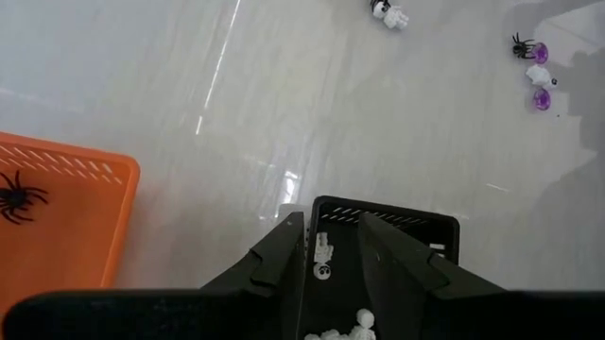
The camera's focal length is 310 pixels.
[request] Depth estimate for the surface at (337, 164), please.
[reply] Around 261 millimetres
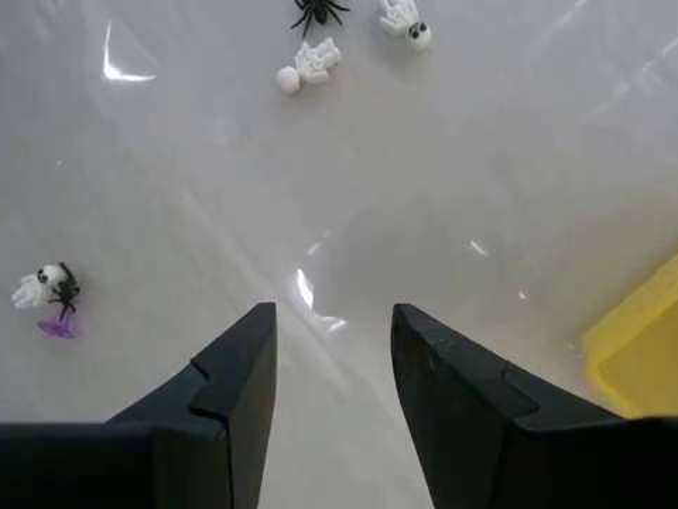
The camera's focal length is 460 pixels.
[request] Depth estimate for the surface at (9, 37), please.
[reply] Around 266 millimetres
